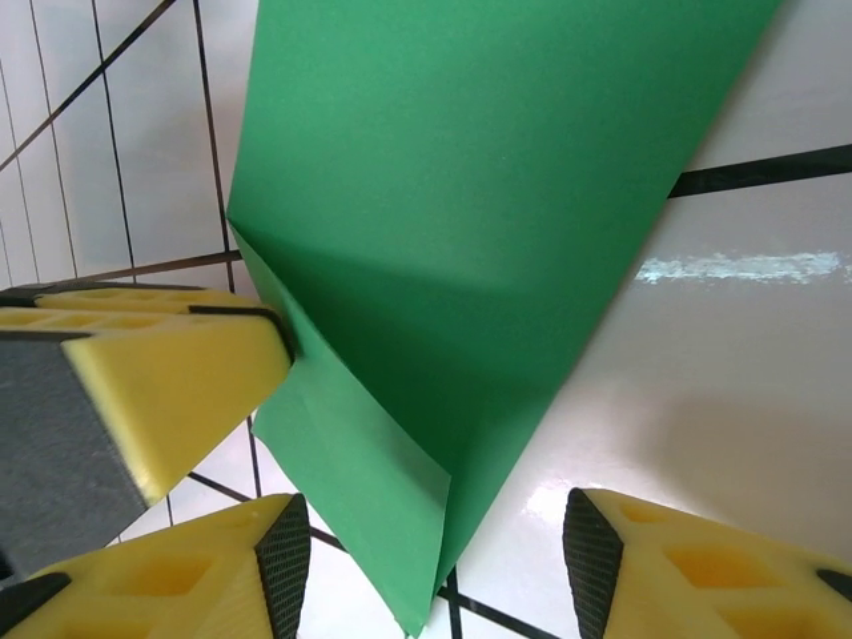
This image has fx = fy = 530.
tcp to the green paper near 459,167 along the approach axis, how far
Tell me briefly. Around 4.8 cm to go.
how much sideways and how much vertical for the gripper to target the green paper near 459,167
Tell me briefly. 0.5 cm right and 5.2 cm up, roughly.
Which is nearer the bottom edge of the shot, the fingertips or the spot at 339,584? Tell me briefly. The spot at 339,584 is nearer the bottom of the shot than the fingertips.
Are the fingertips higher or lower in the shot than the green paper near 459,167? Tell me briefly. In the shot, the fingertips appear lower than the green paper near 459,167.
